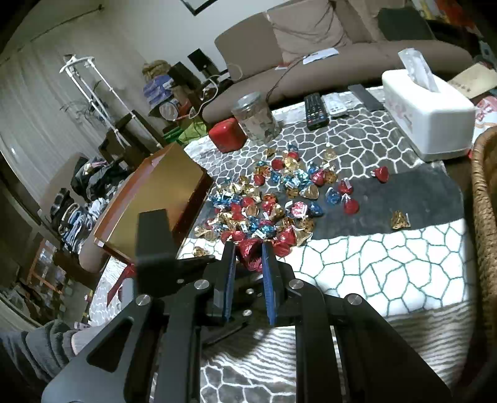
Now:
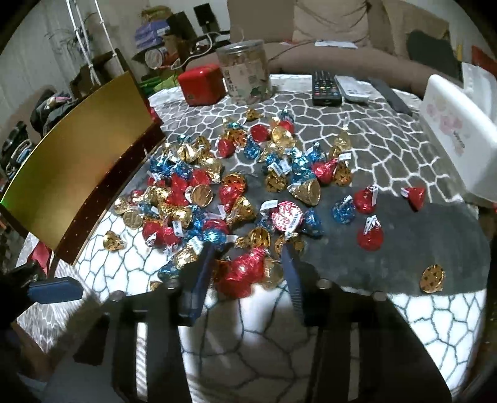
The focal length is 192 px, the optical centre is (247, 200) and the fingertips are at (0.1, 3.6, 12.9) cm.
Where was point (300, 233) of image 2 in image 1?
[310, 216]
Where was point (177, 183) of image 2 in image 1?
[235, 208]
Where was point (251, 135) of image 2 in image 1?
[272, 168]
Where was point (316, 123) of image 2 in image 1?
[312, 145]
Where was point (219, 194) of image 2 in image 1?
[262, 207]
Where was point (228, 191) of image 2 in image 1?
[266, 203]
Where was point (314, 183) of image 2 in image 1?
[312, 186]
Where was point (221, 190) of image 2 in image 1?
[263, 205]
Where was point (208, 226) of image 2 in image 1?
[262, 224]
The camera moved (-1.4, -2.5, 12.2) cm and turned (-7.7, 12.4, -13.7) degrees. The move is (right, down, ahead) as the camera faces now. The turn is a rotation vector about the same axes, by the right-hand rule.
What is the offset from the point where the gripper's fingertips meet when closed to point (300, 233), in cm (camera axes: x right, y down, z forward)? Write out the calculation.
Match in image 1: (310, 216)
Lens distortion: small
With the camera's turn undone = (310, 216) rotated by (7.7, -12.4, 13.7) degrees = (264, 199)
Disparity in x = 264 - 300 = -36 px
Pixels from centre = 264 - 247 = 17 px
Depth = (focal length · move right - pixels from centre · move ahead) / disparity = (192 · (-1.4) - 17 · 12.2) / (-36) = (-268.8 - 207.4) / (-36) = -476.2 / (-36) = 13.2 cm
Right of the camera ≈ 3.8 cm
Down from the camera ≈ 2.4 cm
From the fingertips = (right, down, depth) - fingertips = (3.8, 2.4, 13.2) - (0.1, 3.6, 12.9) = (3.7, -1.2, 0.3) cm
Between the fingers? maybe
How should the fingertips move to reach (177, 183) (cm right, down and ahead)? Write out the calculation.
Match in image 1: (235, 208)
Lens distortion: too large to triangulate
Depth ≈ 18.8 cm
Right of the camera ≈ -7.2 cm
Down from the camera ≈ -1.7 cm
From the fingertips = (right, down, depth) - fingertips = (-7.2, -1.7, 18.8) - (0.1, 3.6, 12.9) = (-7.3, -5.3, 5.9) cm
Between the fingers? no
